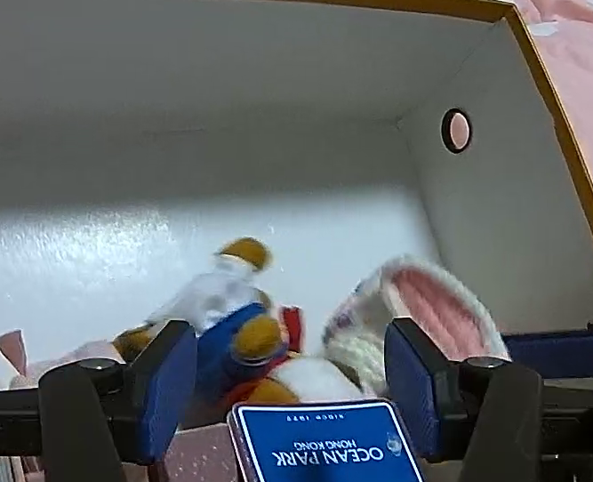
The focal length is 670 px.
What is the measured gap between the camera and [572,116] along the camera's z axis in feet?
1.328

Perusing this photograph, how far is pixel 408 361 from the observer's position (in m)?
0.127

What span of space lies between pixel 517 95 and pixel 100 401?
0.256 m

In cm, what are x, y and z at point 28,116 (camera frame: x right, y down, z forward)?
(-12.2, -5.5, 28.1)

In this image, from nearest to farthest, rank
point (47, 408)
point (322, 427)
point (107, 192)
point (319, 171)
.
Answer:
1. point (47, 408)
2. point (322, 427)
3. point (107, 192)
4. point (319, 171)

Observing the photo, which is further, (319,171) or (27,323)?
(319,171)

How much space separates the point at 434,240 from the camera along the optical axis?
35.9 cm

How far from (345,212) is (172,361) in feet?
0.754

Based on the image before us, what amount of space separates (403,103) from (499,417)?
28.7 centimetres

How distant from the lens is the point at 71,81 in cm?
26.6

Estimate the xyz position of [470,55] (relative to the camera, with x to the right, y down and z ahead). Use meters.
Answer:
(0.088, -0.092, 0.317)

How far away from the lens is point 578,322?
10.88 inches

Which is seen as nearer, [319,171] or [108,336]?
[108,336]

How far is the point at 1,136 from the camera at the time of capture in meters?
0.289

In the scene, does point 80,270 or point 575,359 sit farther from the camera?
point 80,270

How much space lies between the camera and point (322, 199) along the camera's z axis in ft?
1.125

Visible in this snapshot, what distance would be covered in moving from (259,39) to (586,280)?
17.6 cm

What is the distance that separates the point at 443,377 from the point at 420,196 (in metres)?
0.261

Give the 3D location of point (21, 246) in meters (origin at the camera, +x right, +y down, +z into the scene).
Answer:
(-0.122, 0.004, 0.278)

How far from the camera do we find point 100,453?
0.080 m

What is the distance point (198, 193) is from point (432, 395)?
0.226 metres

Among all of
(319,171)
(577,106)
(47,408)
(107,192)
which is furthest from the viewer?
(577,106)

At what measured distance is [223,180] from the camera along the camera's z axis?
327mm
